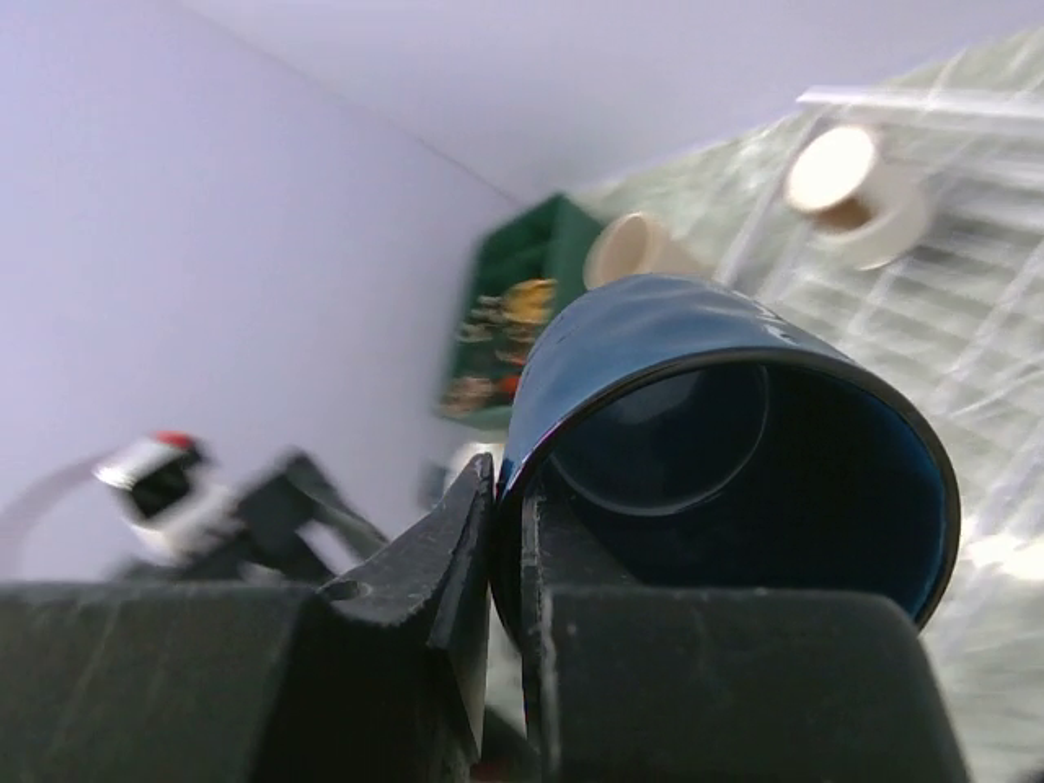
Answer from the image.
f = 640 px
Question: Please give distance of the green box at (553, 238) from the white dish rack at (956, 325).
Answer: Approx. 562 mm.

